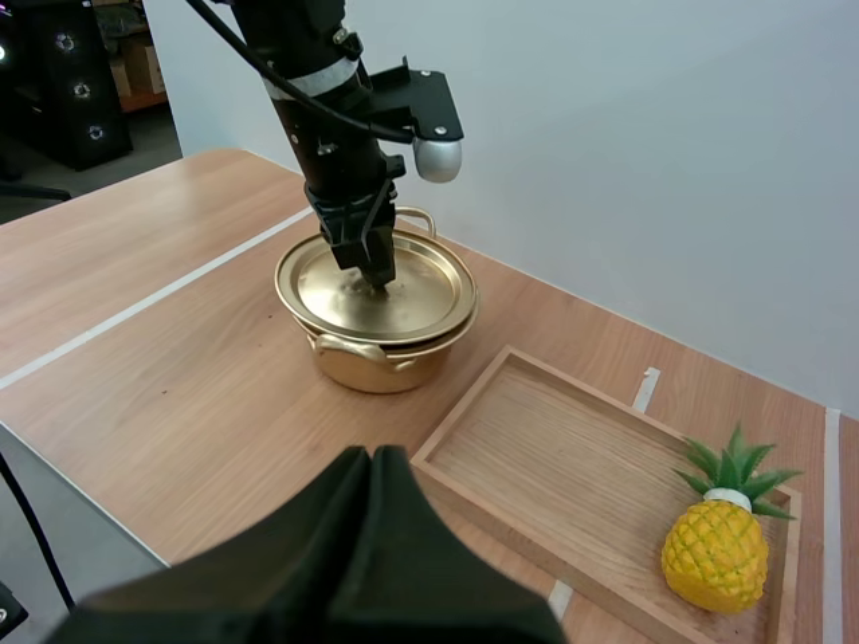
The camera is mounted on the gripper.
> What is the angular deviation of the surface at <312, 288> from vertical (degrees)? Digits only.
86
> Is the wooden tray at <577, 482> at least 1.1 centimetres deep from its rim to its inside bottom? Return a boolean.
true
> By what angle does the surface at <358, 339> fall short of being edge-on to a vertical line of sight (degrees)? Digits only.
68
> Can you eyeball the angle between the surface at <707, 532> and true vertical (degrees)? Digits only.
61
